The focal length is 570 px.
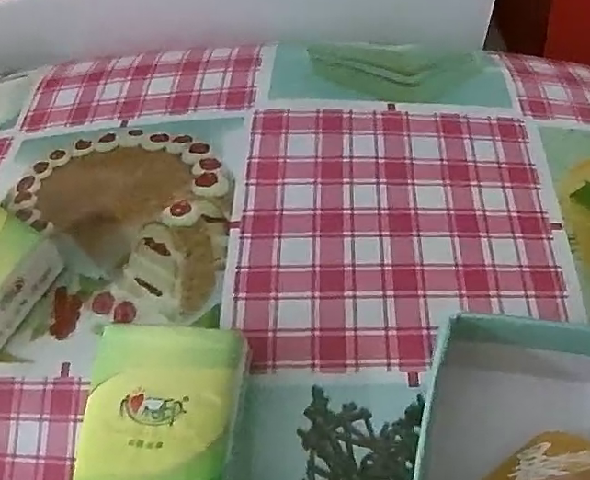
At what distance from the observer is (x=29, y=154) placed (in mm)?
248

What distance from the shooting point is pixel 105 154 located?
243mm

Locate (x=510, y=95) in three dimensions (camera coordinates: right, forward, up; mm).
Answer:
(100, 253, 73)

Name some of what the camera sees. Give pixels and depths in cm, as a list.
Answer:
- tissue pack (156,428): 14.8 cm

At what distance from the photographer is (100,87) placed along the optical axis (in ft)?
0.887

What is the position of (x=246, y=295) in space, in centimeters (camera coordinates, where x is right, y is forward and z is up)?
(-1.7, 19.9, -1.9)

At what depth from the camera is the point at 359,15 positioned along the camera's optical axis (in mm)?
305

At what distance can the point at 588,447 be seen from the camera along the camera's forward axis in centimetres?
13.5

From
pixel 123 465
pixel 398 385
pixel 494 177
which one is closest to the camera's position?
pixel 123 465

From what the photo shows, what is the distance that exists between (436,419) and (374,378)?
25mm

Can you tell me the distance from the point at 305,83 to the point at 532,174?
11.1 cm

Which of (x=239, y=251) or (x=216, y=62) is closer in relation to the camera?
(x=239, y=251)

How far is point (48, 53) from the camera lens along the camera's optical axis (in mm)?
325

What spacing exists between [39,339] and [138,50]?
0.649 ft

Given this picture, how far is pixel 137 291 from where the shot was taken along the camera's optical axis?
20.4 centimetres

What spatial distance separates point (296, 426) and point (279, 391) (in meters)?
0.013

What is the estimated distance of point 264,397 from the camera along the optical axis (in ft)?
0.578

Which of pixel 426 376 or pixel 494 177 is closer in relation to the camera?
pixel 426 376
